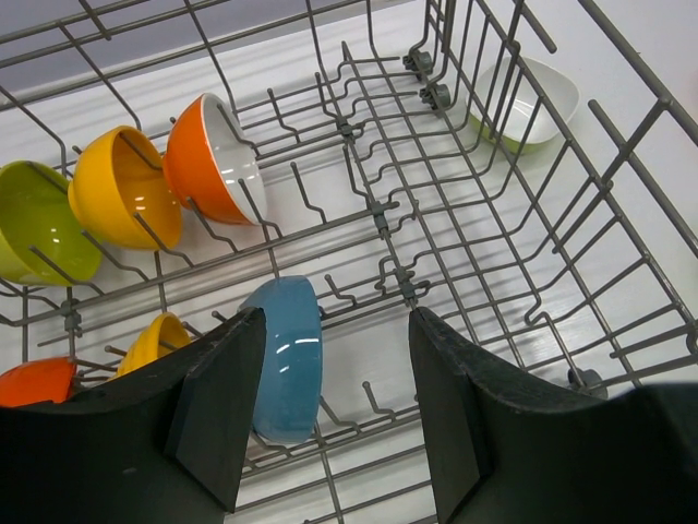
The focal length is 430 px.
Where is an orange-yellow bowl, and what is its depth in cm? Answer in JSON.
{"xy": [120, 202], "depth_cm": 32.2}
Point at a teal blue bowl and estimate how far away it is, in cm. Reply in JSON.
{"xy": [286, 360], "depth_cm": 25.7}
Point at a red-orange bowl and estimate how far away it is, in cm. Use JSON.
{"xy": [33, 382], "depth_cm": 27.2}
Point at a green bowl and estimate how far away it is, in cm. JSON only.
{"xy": [38, 235], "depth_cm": 38.8}
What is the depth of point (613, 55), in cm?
49.6
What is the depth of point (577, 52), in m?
0.501
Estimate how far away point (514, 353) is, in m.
0.354
